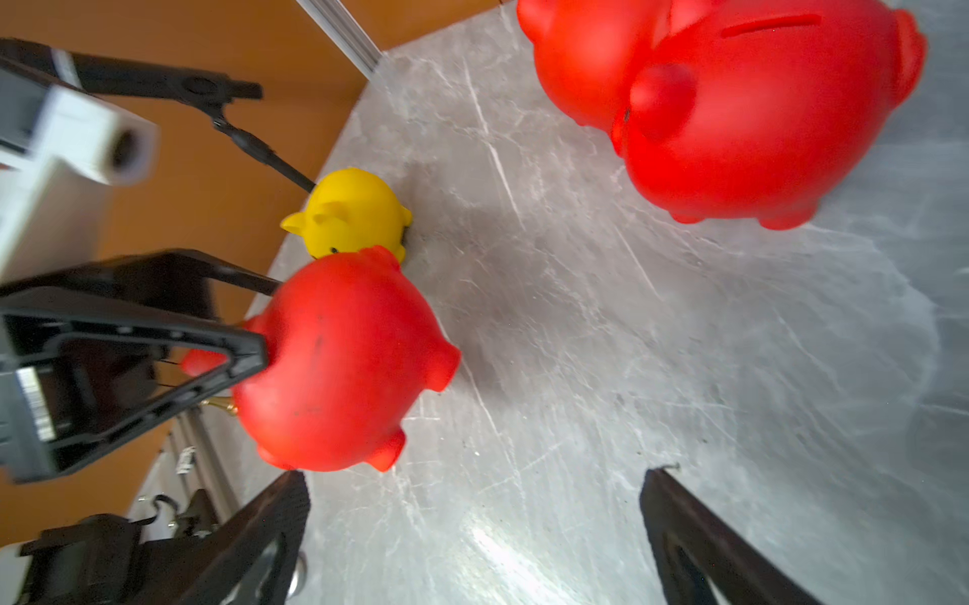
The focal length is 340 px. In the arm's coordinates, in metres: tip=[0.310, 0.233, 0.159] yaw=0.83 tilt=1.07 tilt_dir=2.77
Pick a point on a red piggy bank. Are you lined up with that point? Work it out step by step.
Red piggy bank: at (358, 347)
Going straight down, the gripper lands at: (612, 491)
Error right in the image ~ -0.073 m
Error up in the image ~ 0.056 m
Image right, in the arm's axes = (cos(yaw), sin(yaw)) = (cos(0.83), sin(0.83)) = (0.675, 0.738)
Image up, in the arm's axes = (-sin(yaw), cos(yaw)) = (-0.738, 0.675)
Move = error right * image right + error up * image up = -0.073 * (0.675, 0.738) + 0.056 * (-0.738, 0.675) = (-0.091, -0.016) m
Target = tip + move = (0.310, 0.233) + (-0.091, -0.016) = (0.219, 0.217) m
Distance to move = sqrt((-0.091)**2 + (-0.016)**2) = 0.092 m
Lined up (within 0.02 m)? 0.092 >= 0.02, so no
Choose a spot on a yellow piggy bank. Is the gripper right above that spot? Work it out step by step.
Yellow piggy bank: at (355, 215)
Going straight down, the gripper lands at: (612, 491)
Error right in the image ~ -0.194 m
Error up in the image ~ 0.231 m
Image right, in the arm's axes = (cos(yaw), sin(yaw)) = (cos(0.83), sin(0.83)) = (0.675, 0.738)
Image up, in the arm's axes = (-sin(yaw), cos(yaw)) = (-0.738, 0.675)
Move = error right * image right + error up * image up = -0.194 * (0.675, 0.738) + 0.231 * (-0.738, 0.675) = (-0.301, 0.013) m
Target = tip + move = (0.310, 0.233) + (-0.301, 0.013) = (0.009, 0.246) m
Distance to move = sqrt((-0.301)**2 + 0.013**2) = 0.301 m
Lined up (within 0.02 m)? 0.301 >= 0.02, so no
